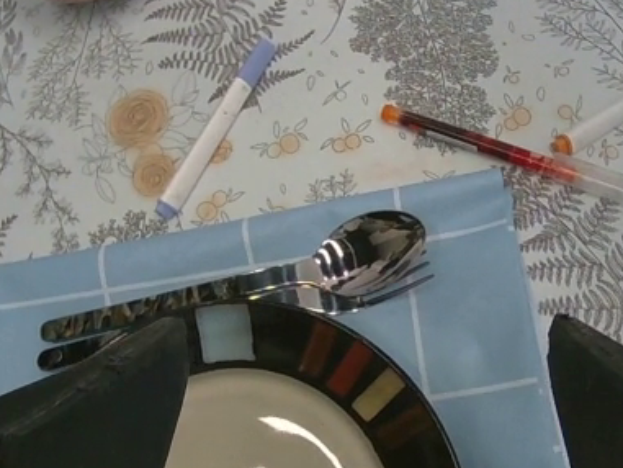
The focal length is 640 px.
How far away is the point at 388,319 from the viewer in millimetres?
323

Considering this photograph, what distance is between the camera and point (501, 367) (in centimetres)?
29.7

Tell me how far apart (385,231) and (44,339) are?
0.193 m

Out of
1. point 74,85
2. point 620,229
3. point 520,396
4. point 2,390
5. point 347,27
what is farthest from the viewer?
point 74,85

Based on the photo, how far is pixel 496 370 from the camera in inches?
11.73

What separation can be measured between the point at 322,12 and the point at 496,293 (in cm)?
20.8

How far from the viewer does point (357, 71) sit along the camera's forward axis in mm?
383

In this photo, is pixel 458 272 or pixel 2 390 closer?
pixel 458 272

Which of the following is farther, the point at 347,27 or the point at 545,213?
the point at 347,27

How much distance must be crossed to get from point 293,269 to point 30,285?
0.492 ft

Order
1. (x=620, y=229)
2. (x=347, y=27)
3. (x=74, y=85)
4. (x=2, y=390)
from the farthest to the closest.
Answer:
(x=74, y=85) → (x=347, y=27) → (x=2, y=390) → (x=620, y=229)

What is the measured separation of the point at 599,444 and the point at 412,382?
0.179 m

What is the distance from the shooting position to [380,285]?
0.316 m

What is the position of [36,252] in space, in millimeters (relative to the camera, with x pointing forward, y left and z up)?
(386, 158, -11)

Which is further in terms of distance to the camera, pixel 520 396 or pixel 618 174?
pixel 618 174

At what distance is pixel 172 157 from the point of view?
38.9cm

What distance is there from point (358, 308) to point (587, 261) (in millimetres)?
120

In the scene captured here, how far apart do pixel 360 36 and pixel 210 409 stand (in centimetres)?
23.2

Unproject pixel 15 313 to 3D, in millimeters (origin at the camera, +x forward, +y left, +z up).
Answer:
(365, 161, -44)

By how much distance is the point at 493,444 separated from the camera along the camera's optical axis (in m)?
0.288

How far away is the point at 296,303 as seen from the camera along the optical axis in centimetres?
33.0

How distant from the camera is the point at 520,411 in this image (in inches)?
11.33

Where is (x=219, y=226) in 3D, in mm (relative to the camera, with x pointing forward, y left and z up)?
(355, 49, 4)
